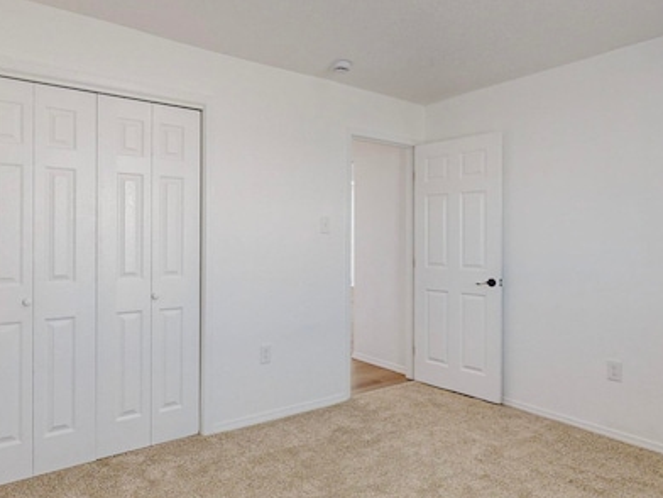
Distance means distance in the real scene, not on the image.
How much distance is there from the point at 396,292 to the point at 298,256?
4.58ft

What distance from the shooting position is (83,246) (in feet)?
8.90

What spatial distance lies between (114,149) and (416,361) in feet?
9.32

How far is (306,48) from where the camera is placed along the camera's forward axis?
9.97 ft

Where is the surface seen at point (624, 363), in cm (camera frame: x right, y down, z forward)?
(176, 68, 303)

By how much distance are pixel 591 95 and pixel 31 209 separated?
329 cm

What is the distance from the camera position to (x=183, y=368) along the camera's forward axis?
3.09m

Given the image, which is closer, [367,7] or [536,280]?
[367,7]

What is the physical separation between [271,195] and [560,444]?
7.64ft

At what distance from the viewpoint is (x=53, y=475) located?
2.61 meters

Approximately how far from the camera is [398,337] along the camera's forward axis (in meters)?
4.64

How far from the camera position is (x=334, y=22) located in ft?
8.77

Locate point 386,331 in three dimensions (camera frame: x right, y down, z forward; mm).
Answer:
(521, 764, 4786)

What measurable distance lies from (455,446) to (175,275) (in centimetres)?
191

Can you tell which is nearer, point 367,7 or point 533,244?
point 367,7

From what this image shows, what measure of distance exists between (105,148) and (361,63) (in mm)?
1643

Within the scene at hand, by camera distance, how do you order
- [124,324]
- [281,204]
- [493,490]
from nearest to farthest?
[493,490] < [124,324] < [281,204]

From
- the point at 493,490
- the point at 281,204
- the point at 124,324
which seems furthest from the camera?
the point at 281,204

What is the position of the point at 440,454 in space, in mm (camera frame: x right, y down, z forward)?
(608, 1136, 2842)

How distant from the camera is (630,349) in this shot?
119 inches

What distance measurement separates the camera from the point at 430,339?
4.15 metres

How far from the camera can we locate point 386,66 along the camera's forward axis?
333cm
